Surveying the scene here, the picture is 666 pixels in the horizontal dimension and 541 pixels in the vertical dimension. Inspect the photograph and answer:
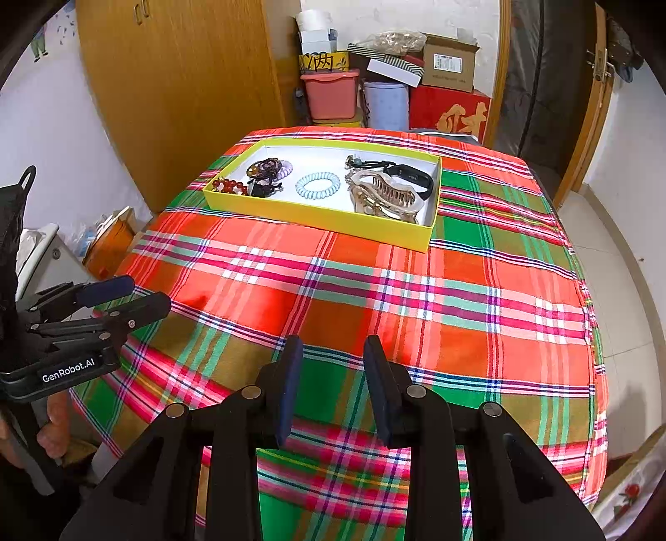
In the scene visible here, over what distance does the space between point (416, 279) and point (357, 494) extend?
18.0 cm

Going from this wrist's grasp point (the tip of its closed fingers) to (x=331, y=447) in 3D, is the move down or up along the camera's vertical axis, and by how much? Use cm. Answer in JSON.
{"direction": "down", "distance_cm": 7.6}

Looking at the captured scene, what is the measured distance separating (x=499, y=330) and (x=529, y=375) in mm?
49

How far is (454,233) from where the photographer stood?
0.249 m

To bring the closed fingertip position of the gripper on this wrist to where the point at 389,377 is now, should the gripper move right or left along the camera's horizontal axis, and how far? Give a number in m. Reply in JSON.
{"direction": "right", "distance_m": 0.019}

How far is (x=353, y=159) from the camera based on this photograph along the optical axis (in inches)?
12.82

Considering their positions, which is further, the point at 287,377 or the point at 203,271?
the point at 203,271

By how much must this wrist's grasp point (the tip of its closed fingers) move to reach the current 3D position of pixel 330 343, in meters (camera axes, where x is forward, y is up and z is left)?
(0.062, -0.012, 0.001)

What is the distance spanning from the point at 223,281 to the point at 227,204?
0.111 metres

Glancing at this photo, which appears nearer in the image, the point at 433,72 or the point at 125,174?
the point at 433,72

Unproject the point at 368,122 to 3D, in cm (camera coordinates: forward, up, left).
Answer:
(95.6, 68.4, -16.4)

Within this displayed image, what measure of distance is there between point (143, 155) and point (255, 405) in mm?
1196

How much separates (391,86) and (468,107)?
395mm

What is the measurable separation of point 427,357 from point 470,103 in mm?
1212

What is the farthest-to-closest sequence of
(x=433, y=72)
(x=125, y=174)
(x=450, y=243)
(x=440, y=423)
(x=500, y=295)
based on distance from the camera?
(x=125, y=174) → (x=433, y=72) → (x=450, y=243) → (x=500, y=295) → (x=440, y=423)

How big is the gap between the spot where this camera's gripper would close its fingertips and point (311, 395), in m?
0.062

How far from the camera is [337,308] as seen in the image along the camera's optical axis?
20.9 cm

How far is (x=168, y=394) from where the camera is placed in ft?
0.560

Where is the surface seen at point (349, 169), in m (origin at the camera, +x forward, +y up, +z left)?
(0.330, 0.152, -0.026)

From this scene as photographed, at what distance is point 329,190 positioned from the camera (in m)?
0.302

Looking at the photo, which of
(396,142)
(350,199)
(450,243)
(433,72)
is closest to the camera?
(450,243)

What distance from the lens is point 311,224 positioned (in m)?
0.264

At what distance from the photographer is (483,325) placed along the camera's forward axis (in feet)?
0.609

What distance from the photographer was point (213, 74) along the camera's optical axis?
544mm

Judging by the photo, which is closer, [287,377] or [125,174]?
[287,377]

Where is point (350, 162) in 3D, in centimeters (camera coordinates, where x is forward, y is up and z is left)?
(32.0, 15.7, -2.6)

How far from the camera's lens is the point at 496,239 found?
0.783 feet
